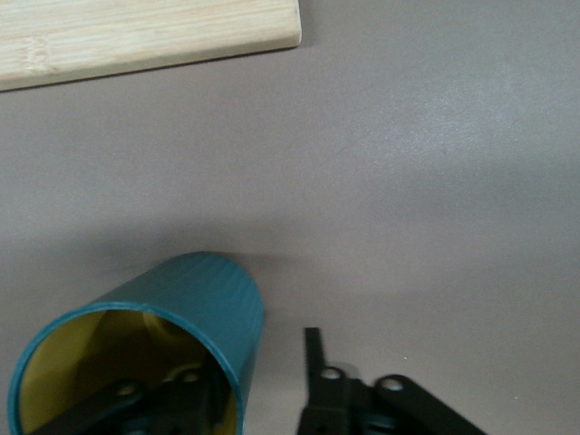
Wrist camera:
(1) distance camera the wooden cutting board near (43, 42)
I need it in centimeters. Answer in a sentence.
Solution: The z-distance from the camera to the wooden cutting board near (43, 42) is 18.3 centimeters.
